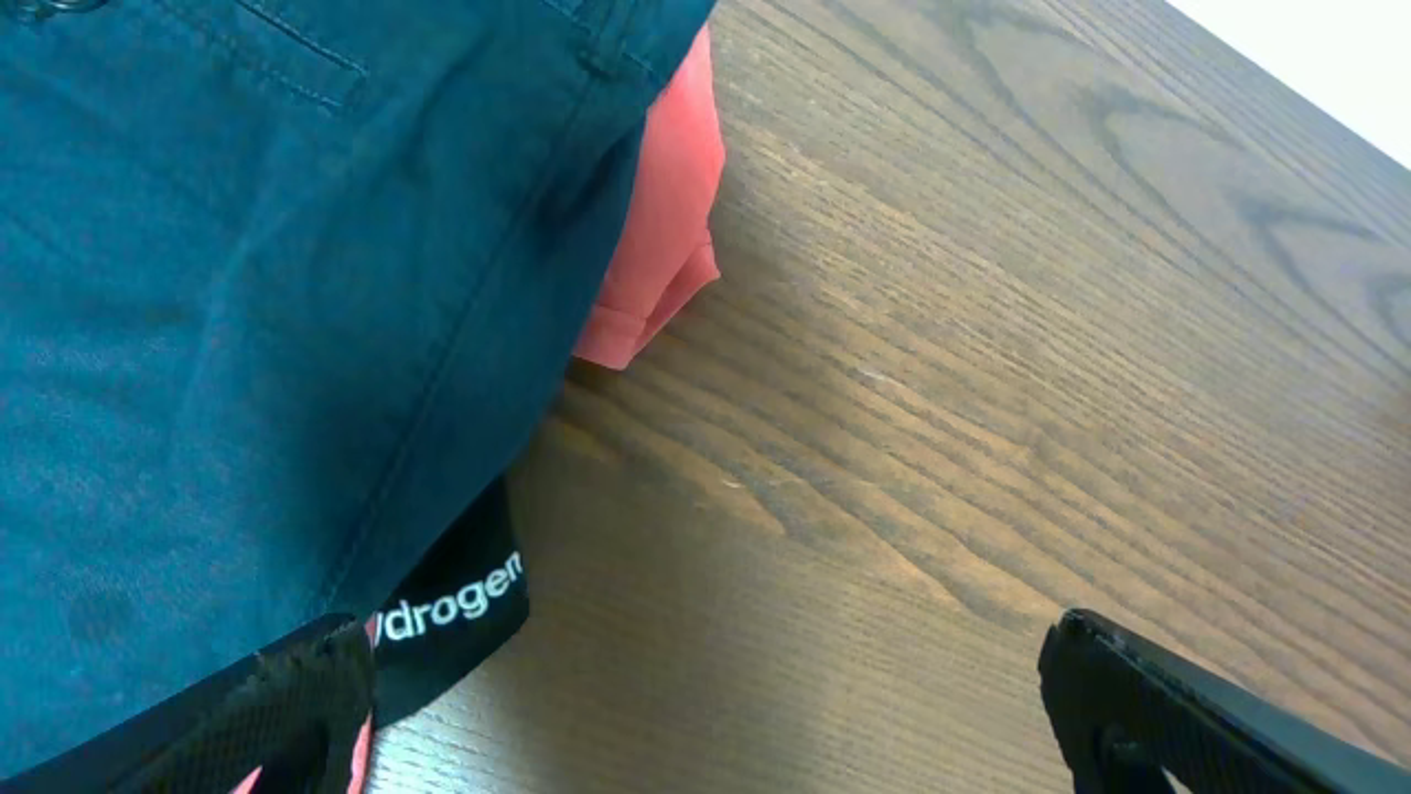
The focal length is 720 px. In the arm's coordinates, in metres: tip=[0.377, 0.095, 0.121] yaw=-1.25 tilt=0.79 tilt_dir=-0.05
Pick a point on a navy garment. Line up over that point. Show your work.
Navy garment: pixel (316, 179)
Spot straight below the gripper: (558, 617)
Gap right in the image ≈ -0.073 m
Gap up in the image ≈ 0.106 m
Image right, in the arm's axes = (cos(yaw), sin(yaw)) = (cos(-1.25), sin(-1.25)) = (0.315, -0.949)
Image up, in the arm's axes = (-sin(yaw), cos(yaw)) = (0.949, 0.315)
Move = gap right × image right + gap up × image up = -0.073 × (0.315, -0.949) + 0.106 × (0.949, 0.315) = (0.078, 0.103) m
Target = tip + move = (0.377, 0.095) + (0.078, 0.103) = (0.455, 0.198) m
Distance to move = √(0.078² + 0.103²) = 0.129 m
Lined up to begin with (within 0.02 m)? 0.129 ≥ 0.02, so no
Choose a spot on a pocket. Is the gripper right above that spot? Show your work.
Pocket: pixel (272, 40)
Spot straight below the gripper: (558, 617)
Gap right in the image ≈ -0.089 m
Gap up in the image ≈ 0.143 m
Image right, in the arm's axes = (cos(yaw), sin(yaw)) = (cos(-1.25), sin(-1.25)) = (0.315, -0.949)
Image up, in the arm's axes = (-sin(yaw), cos(yaw)) = (0.949, 0.315)
Move = gap right × image right + gap up × image up = -0.089 × (0.315, -0.949) + 0.143 × (0.949, 0.315) = (0.108, 0.130) m
Target = tip + move = (0.377, 0.095) + (0.108, 0.130) = (0.485, 0.225) m
Distance to move = √(0.108² + 0.130²) = 0.169 m
Lined up (within 0.02 m)? 0.169 ≥ 0.02, so no
